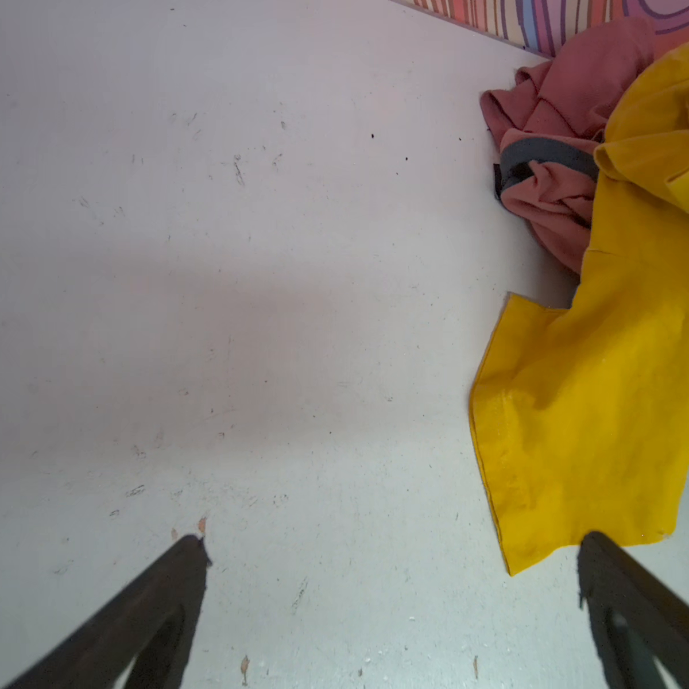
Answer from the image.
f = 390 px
The off-center distance of the yellow shirt located at <672, 357> from the gripper centerline is 15.9 centimeters to the right.
